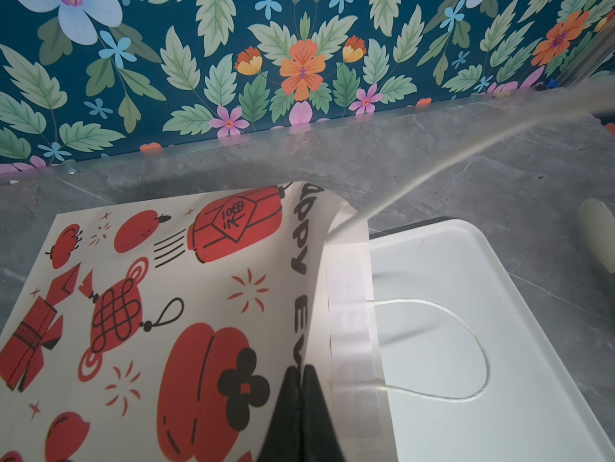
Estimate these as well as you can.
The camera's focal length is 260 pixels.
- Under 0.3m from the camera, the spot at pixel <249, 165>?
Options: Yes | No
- No
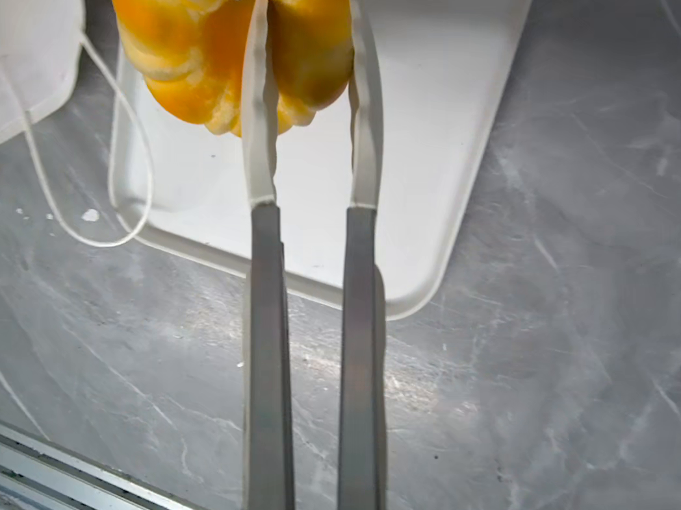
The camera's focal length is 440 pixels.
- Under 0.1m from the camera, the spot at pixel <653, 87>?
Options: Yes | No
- No
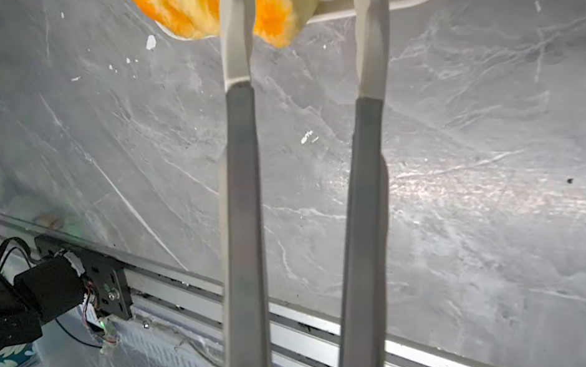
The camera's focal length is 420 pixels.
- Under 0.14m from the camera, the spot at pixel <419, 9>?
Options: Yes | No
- No
